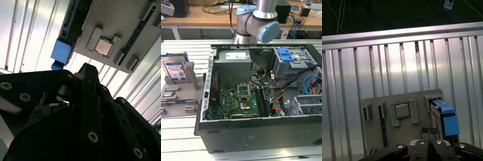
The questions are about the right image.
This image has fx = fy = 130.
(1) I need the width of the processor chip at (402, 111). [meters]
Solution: Roughly 0.03 meters
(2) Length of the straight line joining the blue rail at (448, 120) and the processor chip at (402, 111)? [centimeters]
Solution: Roughly 16 centimeters
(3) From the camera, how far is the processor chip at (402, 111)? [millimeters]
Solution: Roughly 325 millimeters
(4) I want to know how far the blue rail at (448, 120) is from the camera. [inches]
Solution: Roughly 7 inches
